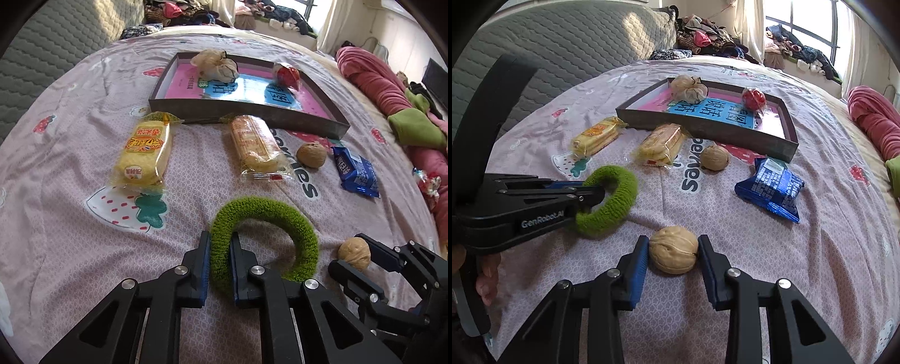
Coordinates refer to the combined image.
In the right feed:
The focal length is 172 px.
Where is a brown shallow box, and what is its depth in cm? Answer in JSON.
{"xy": [704, 128], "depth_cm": 23.1}
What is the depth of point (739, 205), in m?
0.152
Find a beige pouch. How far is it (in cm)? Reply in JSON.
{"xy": [689, 89], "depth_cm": 31.4}
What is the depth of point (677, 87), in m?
0.319
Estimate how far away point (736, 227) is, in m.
0.136
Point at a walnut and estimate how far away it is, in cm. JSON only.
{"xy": [673, 248], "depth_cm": 10.4}
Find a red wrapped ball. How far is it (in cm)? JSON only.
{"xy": [754, 98], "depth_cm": 26.5}
